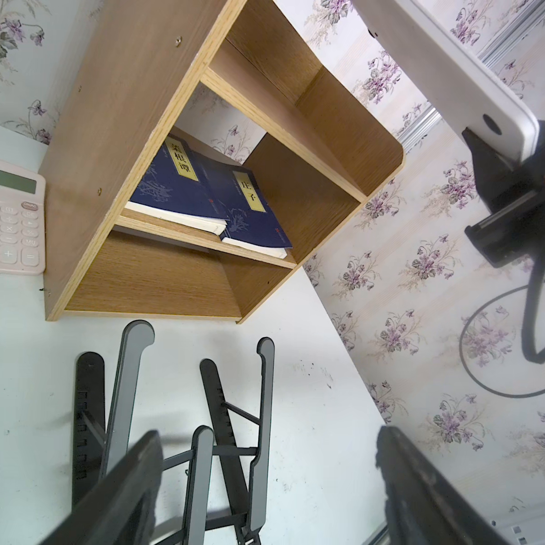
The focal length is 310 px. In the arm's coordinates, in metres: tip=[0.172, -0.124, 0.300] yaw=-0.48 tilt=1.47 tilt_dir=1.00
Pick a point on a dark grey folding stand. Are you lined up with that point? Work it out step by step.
Dark grey folding stand: at (248, 515)
Spot straight below the gripper: below the picture
Error right in the picture ~ 0.197 m
Error up in the picture ~ 0.089 m
Picture right, in the arm's axes = (cos(yaw), sin(yaw)) = (cos(-0.48), sin(-0.48)) = (0.887, -0.462)
Picture up, in the arm's axes = (-sin(yaw), cos(yaw)) = (0.462, 0.887)
Move = error right * picture right + error up * picture up = 0.197 * (0.887, -0.462) + 0.089 * (0.462, 0.887) = (0.216, -0.012) m
Goal = tip + move = (0.172, -0.124) + (0.216, -0.012) = (0.388, -0.136) m
Distance to move = sqrt(0.216**2 + (-0.012)**2) = 0.216 m
Lined up (within 0.02 m)? 0.216 >= 0.02, so no
